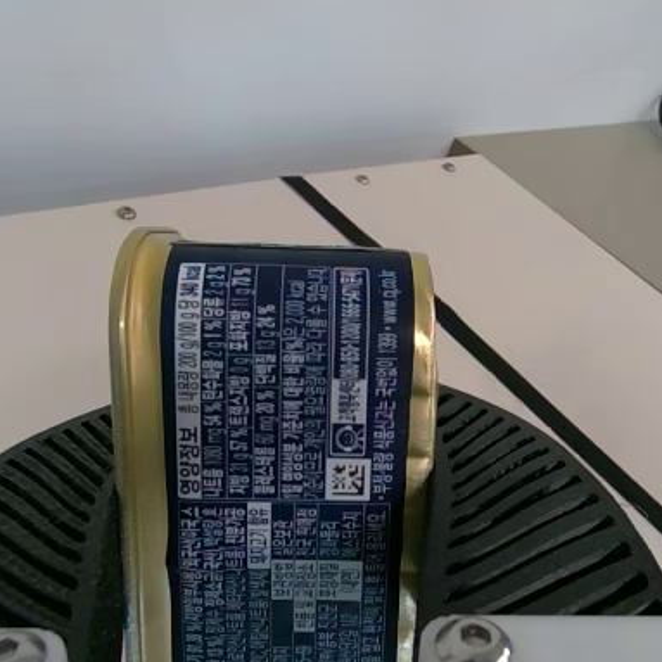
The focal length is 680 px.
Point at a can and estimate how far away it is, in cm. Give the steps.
Location: (273, 374)
Opposite edges: (119, 494), (426, 483)
Size in the image = √((426 − 119)² + (494 − 483)²) = 307 px
True size ≈ 4.7 cm
Depth = focal length × true size ÷ size in the image = 680 × 4.7 ÷ 307 = 10.4 cm
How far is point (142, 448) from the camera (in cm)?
10.1
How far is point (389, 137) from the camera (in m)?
0.754
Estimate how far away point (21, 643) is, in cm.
6.6
